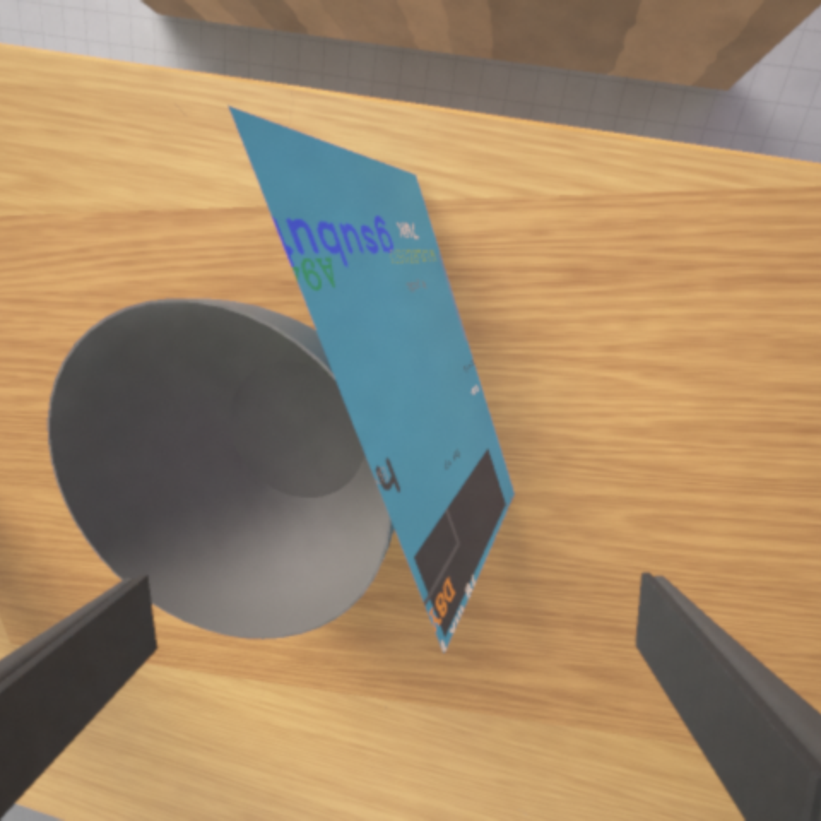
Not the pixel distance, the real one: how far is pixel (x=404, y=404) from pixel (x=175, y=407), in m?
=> 0.138 meters
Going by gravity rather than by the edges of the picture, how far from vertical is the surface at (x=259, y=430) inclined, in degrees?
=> 90 degrees
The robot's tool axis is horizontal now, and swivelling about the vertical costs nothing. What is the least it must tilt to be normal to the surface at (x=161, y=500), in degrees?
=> 22 degrees
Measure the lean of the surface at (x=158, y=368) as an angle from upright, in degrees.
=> 28 degrees
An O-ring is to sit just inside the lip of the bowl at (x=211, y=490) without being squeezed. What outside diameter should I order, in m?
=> 0.136 meters
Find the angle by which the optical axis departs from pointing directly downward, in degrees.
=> 22 degrees
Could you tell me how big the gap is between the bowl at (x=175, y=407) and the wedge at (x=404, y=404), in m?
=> 0.008 meters
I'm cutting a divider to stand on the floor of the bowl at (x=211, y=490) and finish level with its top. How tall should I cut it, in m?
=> 0.063 meters
